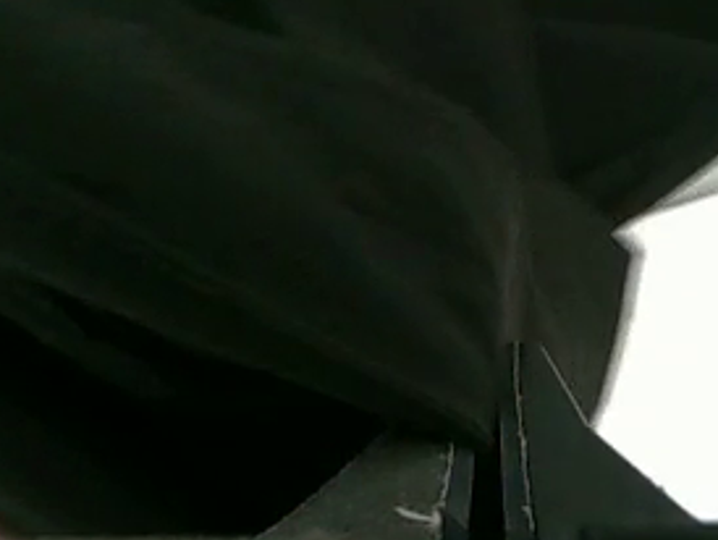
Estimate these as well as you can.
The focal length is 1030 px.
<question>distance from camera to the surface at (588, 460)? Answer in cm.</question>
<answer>About 9.5 centimetres</answer>
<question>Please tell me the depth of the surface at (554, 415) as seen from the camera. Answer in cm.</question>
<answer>About 10.9 centimetres</answer>
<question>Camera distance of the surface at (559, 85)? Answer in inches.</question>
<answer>About 12.5 inches</answer>
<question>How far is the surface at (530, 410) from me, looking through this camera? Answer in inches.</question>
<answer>About 4.4 inches</answer>
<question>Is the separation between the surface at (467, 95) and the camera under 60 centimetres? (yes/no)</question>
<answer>Yes</answer>
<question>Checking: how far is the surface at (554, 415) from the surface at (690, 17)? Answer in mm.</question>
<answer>About 243 millimetres</answer>
